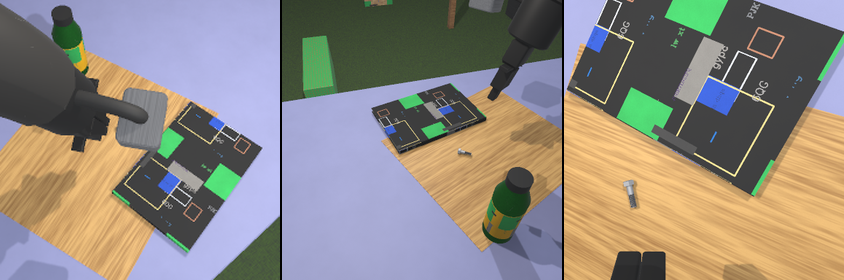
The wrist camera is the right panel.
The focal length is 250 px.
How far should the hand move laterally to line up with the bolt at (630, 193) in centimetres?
left 2.0 cm

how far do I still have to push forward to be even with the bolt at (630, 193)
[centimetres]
10.6 cm

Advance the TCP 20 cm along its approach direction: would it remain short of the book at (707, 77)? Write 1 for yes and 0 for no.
0

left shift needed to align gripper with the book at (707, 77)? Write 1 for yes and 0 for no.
0

